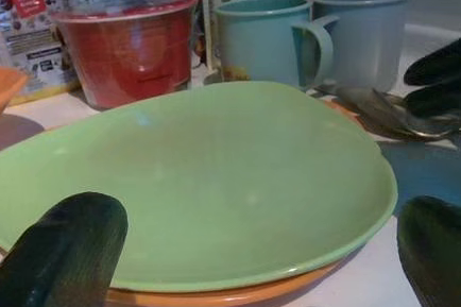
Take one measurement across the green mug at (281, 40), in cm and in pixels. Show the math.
Real size ~ 9.4 cm
Endpoints: (217, 34), (332, 46)
Size in the image = sqrt((332 - 217)**2 + (46 - 34)**2) = 116 px
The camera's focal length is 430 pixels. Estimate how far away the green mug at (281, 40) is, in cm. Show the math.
Depth = focal length * real size / size in the image = 430 * 9.4 / 116 = 34.8 cm
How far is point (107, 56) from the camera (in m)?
0.359
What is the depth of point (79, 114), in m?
0.385
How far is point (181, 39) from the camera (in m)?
0.377
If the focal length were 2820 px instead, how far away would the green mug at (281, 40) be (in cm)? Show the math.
Depth = focal length * real size / size in the image = 2820 * 9.4 / 116 = 228.5 cm
